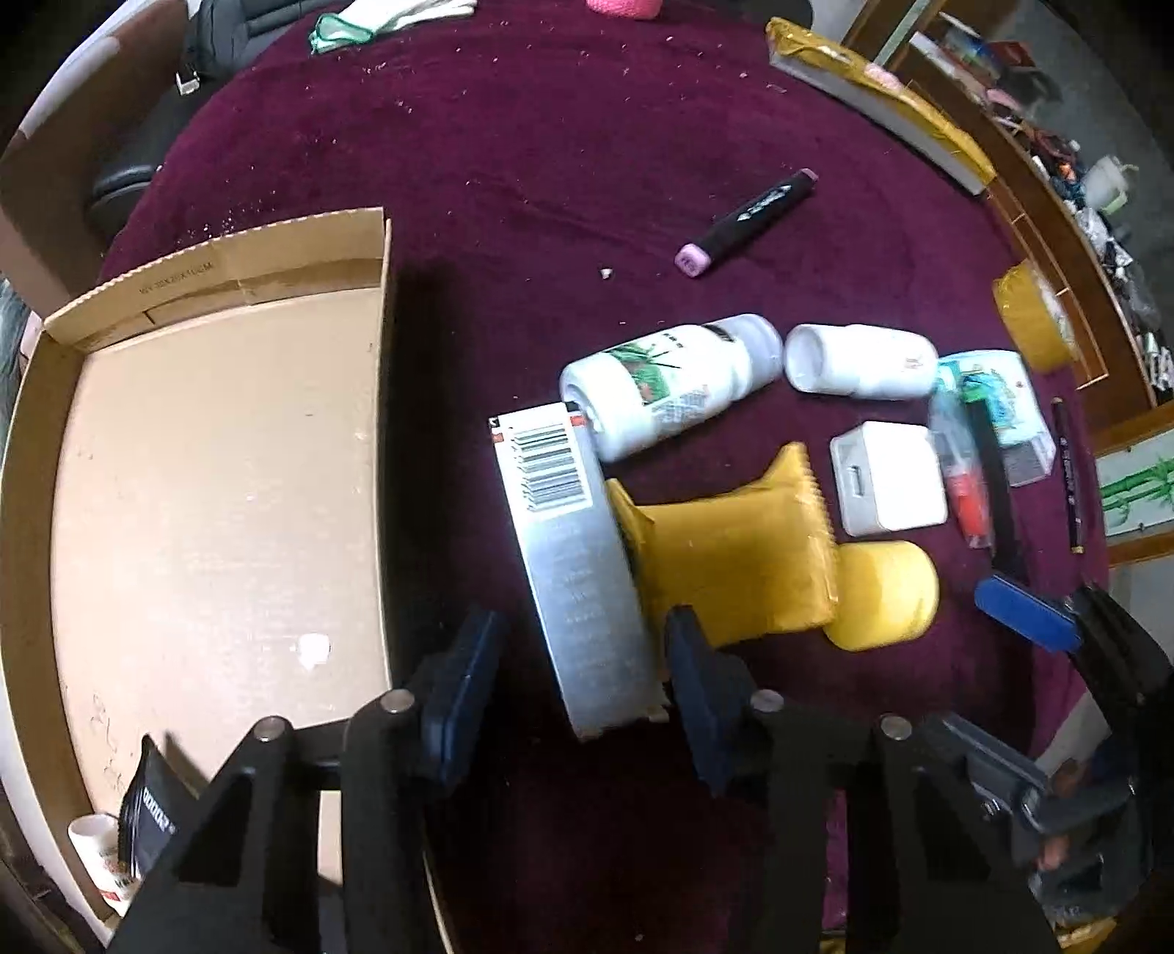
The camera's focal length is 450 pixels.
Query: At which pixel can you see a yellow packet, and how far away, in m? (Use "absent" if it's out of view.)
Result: 734,558, 0.134 metres
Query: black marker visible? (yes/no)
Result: Yes
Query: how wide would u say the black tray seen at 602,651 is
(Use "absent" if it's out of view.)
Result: absent
